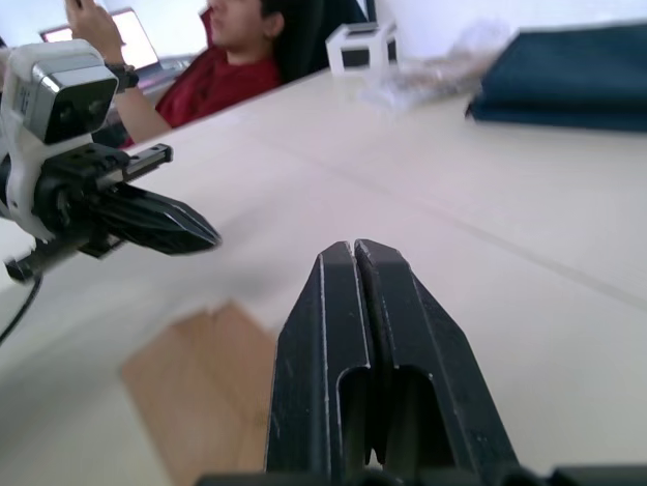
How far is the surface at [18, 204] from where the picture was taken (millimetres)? 233 mm.
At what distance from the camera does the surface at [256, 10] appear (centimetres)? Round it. 87 cm.
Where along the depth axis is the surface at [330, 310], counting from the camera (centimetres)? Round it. 7 cm.
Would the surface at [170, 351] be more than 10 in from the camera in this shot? Nope.
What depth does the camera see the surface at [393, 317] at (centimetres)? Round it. 7 cm.
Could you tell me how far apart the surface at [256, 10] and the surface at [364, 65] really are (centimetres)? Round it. 31 cm.
